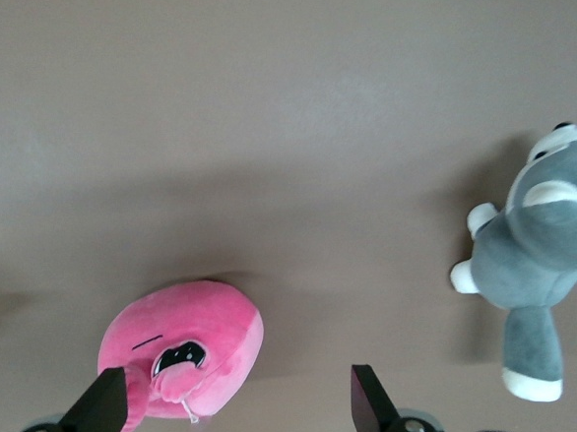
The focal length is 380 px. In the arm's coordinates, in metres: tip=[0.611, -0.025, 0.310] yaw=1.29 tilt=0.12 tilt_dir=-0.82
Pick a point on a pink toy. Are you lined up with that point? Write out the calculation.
Pink toy: pixel (187, 354)
Spot straight below the gripper: (268, 226)
Gap right in the image ≈ -0.064 m
Gap up in the image ≈ -0.081 m
Image right, in the arm's axes = (cos(yaw), sin(yaw)) = (cos(1.29), sin(1.29)) = (0.277, 0.961)
Image up, in the arm's axes = (-sin(yaw), cos(yaw)) = (-0.961, 0.277)
Move = gap right × image right + gap up × image up = -0.064 × (0.277, 0.961) + (-0.081) × (-0.961, 0.277) = (0.060, -0.084) m
New position = tip + move = (0.611, -0.025) + (0.060, -0.084) = (0.671, -0.109) m
Distance to move = √(0.060² + (-0.084)²) = 0.103 m
Lined up (within 0.02 m)? 0.103 ≥ 0.02, so no
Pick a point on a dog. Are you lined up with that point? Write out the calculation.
Dog: pixel (528, 280)
Spot straight below the gripper: (268, 226)
Gap right in the image ≈ 0.265 m
Gap up in the image ≈ -0.038 m
Image right, in the arm's axes = (cos(yaw), sin(yaw)) = (cos(1.29), sin(1.29)) = (0.277, 0.961)
Image up, in the arm's axes = (-sin(yaw), cos(yaw)) = (-0.961, 0.277)
Move = gap right × image right + gap up × image up = 0.265 × (0.277, 0.961) + (-0.038) × (-0.961, 0.277) = (0.110, 0.244) m
New position = tip + move = (0.611, -0.025) + (0.110, 0.244) = (0.721, 0.219) m
Distance to move = √(0.110² + 0.244²) = 0.268 m
Lined up (within 0.02 m)? 0.268 ≥ 0.02, so no
